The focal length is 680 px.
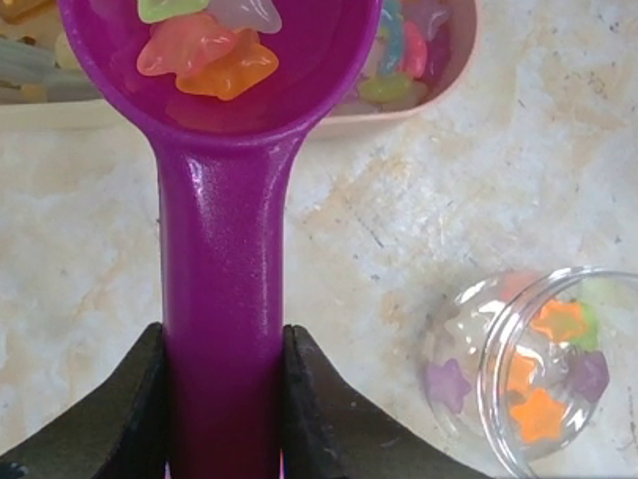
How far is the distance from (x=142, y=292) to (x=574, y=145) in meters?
0.20

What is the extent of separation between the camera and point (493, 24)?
306 mm

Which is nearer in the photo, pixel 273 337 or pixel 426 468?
pixel 426 468

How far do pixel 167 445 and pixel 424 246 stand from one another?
193 mm

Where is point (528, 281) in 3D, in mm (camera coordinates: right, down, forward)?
(87, 18, 302)

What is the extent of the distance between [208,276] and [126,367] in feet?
0.07

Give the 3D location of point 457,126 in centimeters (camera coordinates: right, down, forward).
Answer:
(5.7, -4.8, 30.0)

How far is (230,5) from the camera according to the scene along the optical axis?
0.12 meters

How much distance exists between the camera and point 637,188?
0.32 meters

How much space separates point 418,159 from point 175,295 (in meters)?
0.19

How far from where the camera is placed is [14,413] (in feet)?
0.83

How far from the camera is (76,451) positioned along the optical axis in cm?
7.8

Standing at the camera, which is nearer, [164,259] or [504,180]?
[164,259]

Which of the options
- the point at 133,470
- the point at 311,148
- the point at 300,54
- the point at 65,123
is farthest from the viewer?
the point at 311,148

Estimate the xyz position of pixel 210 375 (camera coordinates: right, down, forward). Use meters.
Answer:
(-0.020, 0.025, 0.121)

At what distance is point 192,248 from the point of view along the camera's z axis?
118 millimetres

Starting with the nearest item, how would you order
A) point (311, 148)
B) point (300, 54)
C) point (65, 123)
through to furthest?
point (300, 54) → point (65, 123) → point (311, 148)

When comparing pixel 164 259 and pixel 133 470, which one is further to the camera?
pixel 164 259

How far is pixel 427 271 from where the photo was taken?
0.29 meters

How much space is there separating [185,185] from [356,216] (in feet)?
0.58

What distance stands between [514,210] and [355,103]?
86 mm

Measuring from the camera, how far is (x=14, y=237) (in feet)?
0.85

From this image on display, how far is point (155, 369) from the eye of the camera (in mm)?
113
